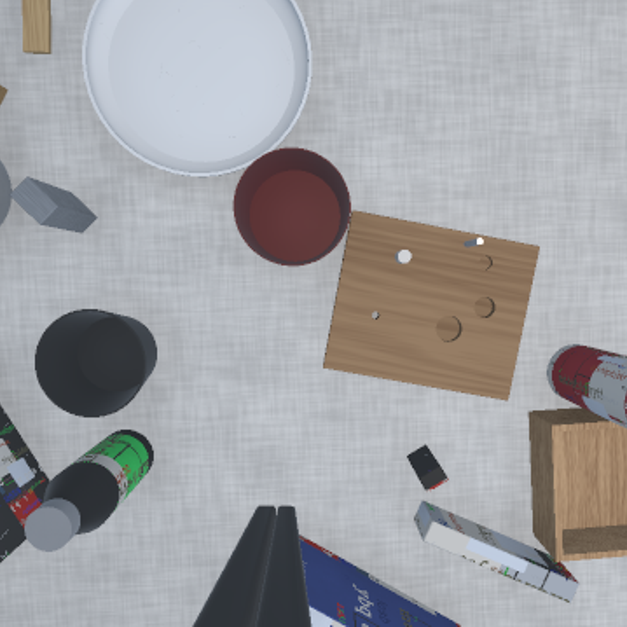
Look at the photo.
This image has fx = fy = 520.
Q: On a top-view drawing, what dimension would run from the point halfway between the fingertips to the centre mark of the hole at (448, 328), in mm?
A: 130
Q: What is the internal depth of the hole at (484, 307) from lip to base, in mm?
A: 8
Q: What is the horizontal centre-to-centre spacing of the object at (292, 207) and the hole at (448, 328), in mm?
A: 172
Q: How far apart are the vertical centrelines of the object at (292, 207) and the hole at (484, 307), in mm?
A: 190
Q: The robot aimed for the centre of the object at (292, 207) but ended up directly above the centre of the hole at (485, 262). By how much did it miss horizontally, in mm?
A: 177
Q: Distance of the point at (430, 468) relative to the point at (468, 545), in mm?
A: 81
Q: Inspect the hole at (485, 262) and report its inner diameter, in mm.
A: 12
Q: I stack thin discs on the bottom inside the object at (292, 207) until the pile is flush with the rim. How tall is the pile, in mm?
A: 58
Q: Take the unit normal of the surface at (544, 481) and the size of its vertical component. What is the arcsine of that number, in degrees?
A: 0
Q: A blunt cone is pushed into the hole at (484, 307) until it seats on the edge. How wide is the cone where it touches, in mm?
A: 19
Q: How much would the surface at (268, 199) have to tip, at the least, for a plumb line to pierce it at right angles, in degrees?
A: 0
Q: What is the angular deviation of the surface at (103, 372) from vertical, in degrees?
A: 90
